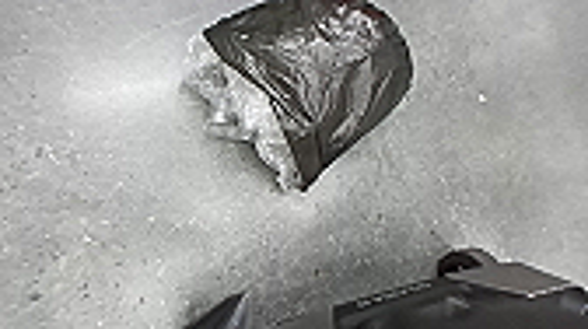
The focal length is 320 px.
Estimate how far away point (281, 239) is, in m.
0.651
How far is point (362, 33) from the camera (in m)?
0.508
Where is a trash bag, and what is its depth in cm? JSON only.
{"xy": [316, 50], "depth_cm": 48.8}
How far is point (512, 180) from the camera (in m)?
0.939
